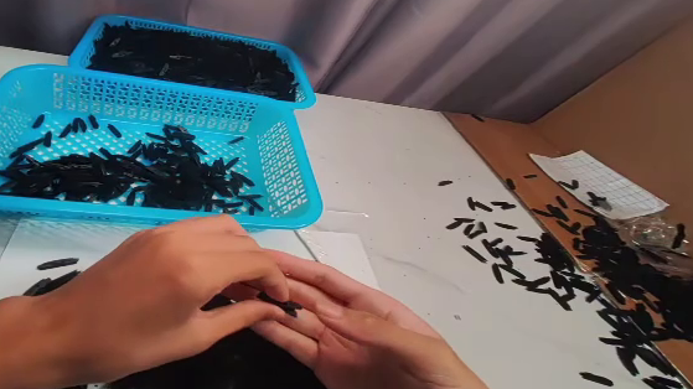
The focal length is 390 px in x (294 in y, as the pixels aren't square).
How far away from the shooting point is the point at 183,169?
1.145 ft

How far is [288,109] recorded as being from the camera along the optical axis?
0.41m

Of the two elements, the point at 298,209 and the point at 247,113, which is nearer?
the point at 298,209

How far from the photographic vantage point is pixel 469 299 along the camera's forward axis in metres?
0.42

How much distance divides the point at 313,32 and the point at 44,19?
35.2 cm

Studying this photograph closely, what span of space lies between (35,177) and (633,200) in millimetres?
720

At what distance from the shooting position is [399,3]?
46.8 centimetres

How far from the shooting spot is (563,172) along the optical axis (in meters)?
0.67

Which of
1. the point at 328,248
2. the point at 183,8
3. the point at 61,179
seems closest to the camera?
the point at 61,179

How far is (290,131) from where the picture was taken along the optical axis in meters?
0.38

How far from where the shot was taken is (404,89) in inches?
24.43

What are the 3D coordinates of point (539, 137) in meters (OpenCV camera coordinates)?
(0.298, -0.131, 0.735)

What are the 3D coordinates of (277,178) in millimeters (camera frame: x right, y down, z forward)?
(-65, -19, 370)

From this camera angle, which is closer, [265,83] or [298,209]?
[298,209]

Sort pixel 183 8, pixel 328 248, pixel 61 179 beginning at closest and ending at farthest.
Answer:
pixel 61 179 < pixel 328 248 < pixel 183 8

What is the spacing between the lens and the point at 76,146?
31.2 centimetres

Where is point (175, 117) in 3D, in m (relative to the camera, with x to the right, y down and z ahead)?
(-0.178, -0.105, 0.374)

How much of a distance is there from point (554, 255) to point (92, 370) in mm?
478

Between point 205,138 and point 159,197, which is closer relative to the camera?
point 159,197

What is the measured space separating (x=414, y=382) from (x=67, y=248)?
0.24m

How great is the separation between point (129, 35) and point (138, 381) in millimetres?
449

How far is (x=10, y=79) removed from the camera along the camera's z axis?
253mm

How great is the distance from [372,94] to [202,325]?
0.52 meters
